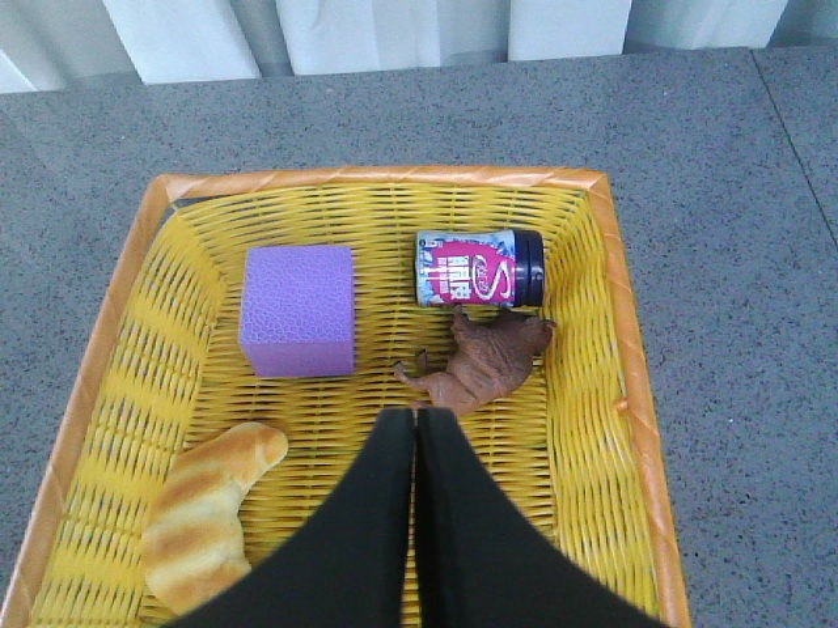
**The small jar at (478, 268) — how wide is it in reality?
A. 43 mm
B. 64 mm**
A. 43 mm

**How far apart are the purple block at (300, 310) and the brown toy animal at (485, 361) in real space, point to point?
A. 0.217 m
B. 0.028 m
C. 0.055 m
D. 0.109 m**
D. 0.109 m

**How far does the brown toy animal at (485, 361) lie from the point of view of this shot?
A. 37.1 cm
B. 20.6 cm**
A. 37.1 cm

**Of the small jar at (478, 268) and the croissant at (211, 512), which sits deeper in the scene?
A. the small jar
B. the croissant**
A. the small jar

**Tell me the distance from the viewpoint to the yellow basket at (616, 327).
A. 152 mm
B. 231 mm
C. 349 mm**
C. 349 mm

